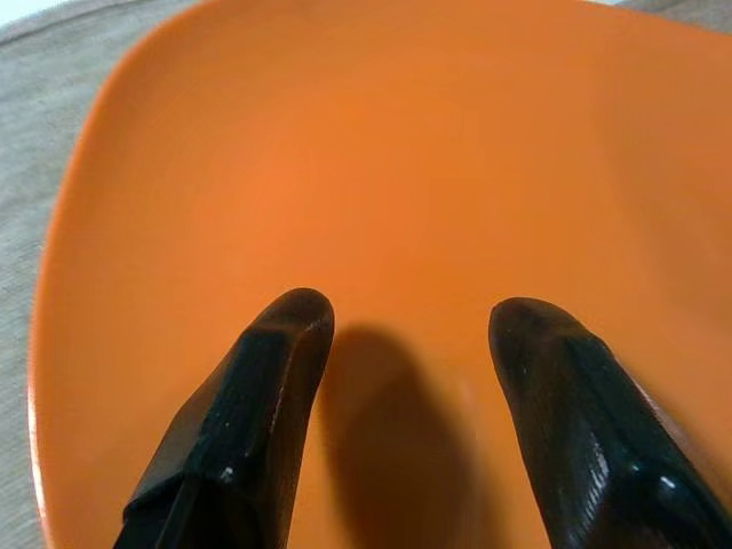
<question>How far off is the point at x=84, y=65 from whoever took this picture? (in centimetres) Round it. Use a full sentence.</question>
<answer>The distance between the lens and the point at x=84, y=65 is 17 centimetres.</answer>
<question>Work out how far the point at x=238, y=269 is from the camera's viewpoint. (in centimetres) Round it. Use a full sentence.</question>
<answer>Relative to the camera, the point at x=238, y=269 sits at a depth of 12 centimetres.</answer>
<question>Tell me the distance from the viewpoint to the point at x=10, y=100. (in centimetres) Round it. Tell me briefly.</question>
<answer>The depth at the point at x=10, y=100 is 16 centimetres.</answer>
